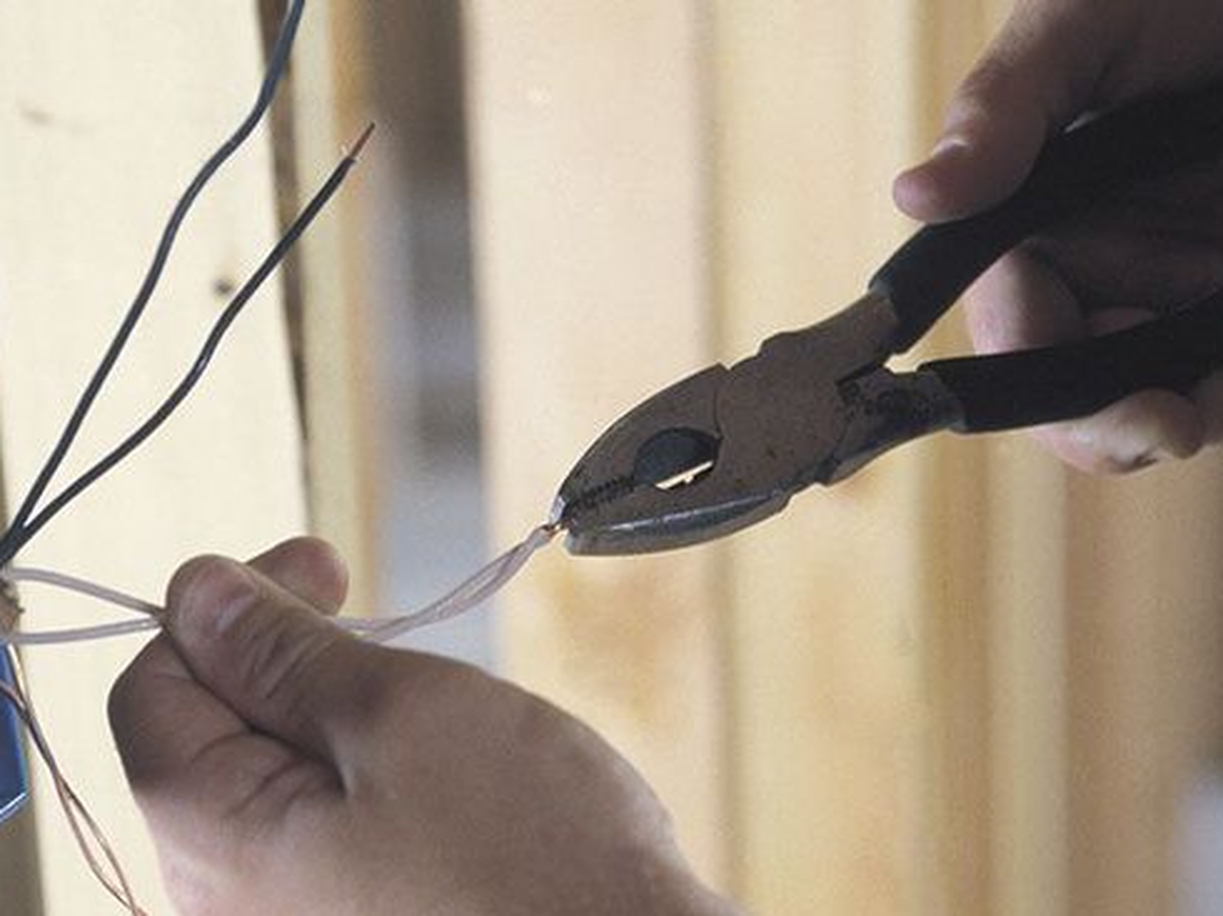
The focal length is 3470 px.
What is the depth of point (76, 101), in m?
0.92
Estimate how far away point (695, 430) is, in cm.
78.4
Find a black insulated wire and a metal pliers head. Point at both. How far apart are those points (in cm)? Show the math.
Black insulated wire: pixel (193, 368), depth ≈ 76.8 cm
Metal pliers head: pixel (742, 440), depth ≈ 79.0 cm
Offset across the image ≈ 12.4 cm
Depth offset = 79.0 − 76.8 = 2.2 cm
Straight-line distance = √(offset across the image² + depth offset²) = √(12.4² + 2.2²) = 12.6 cm
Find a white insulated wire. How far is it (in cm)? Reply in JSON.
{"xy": [155, 620], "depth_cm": 74.5}
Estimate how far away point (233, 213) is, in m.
0.92
